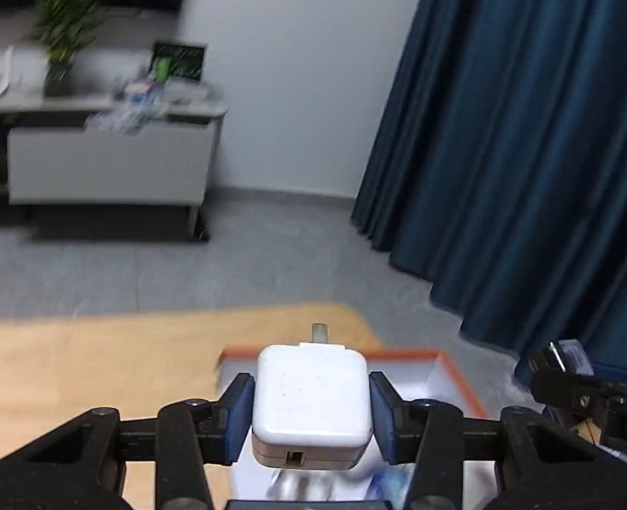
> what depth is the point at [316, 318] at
1.7 ft.
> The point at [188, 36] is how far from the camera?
4.5 ft.
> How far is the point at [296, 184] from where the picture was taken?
6.1 ft.
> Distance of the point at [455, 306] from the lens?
4.6 ft.
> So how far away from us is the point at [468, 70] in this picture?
4.1 ft.
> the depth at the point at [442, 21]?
4.4 ft.
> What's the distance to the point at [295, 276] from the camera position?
4.5 ft.
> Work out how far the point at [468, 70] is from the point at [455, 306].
2.7 ft.
